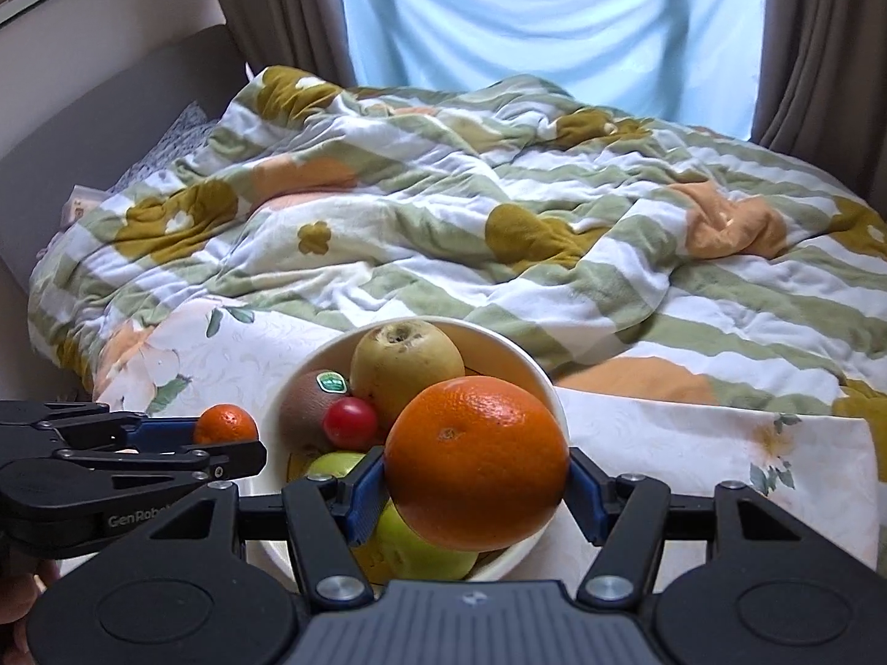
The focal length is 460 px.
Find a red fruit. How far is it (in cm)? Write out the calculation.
Pixel: (349, 420)
Endpoints: (322, 420), (378, 427)
Size in the image = √((378 − 322)² + (427 − 420)²) = 56 px
True size ≈ 3.2 cm
Distance from the camera = focal length × true size / size in the image = 460 × 3.2 / 56 = 26.3 cm
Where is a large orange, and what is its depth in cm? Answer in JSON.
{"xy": [474, 453], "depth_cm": 11.3}
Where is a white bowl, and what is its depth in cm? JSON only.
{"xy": [488, 353], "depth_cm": 30.5}
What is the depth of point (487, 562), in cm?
21.9
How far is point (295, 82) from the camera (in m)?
0.94
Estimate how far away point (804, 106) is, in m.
0.81
